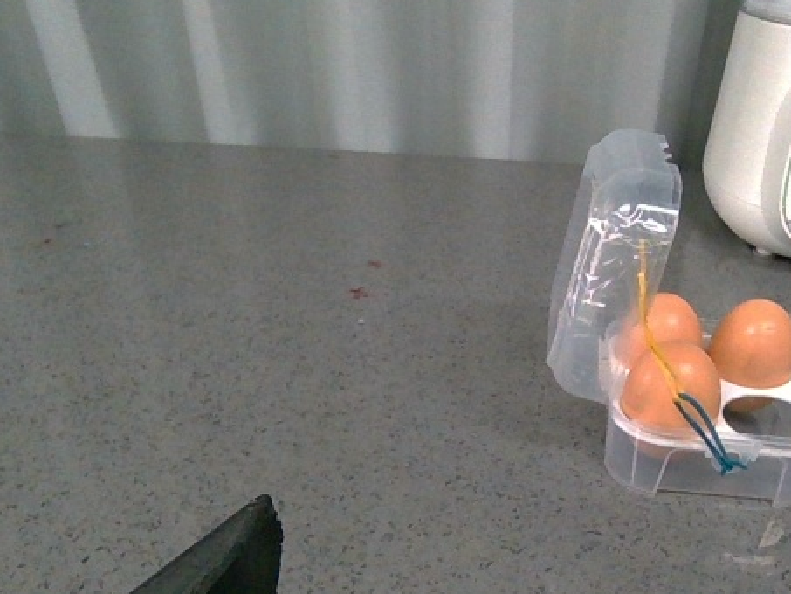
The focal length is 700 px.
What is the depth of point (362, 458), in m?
0.322
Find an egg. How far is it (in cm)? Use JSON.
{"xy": [753, 348], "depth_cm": 32.7}
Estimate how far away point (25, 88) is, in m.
0.725
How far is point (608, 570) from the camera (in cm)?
27.3
